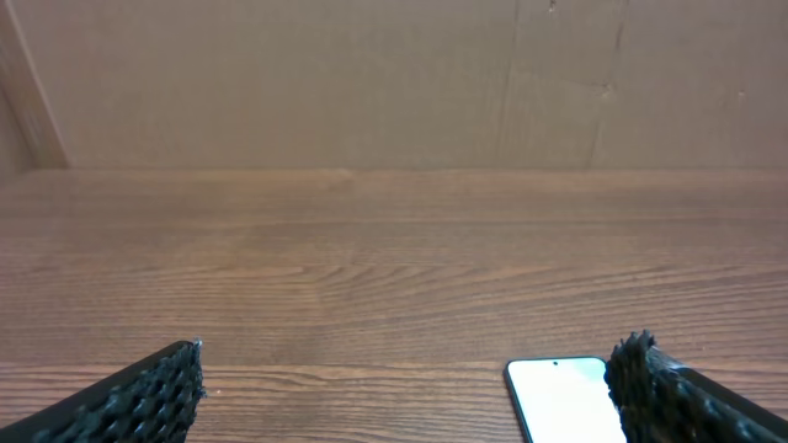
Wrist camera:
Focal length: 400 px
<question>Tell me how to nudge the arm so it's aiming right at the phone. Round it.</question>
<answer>Roughly 0.12m right and 0.16m down.</answer>
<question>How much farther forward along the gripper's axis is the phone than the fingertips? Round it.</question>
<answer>0.11m ahead.</answer>
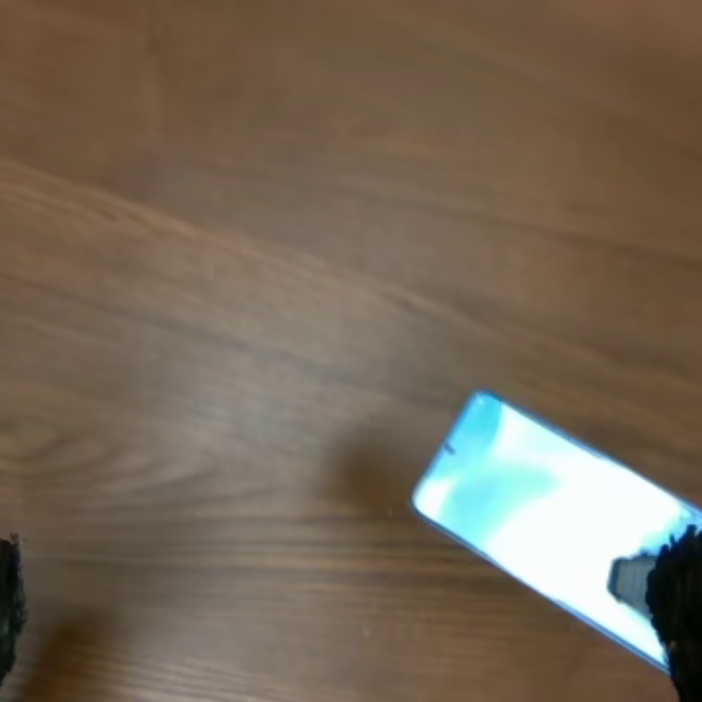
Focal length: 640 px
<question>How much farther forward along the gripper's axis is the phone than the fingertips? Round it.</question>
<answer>0.18m ahead.</answer>
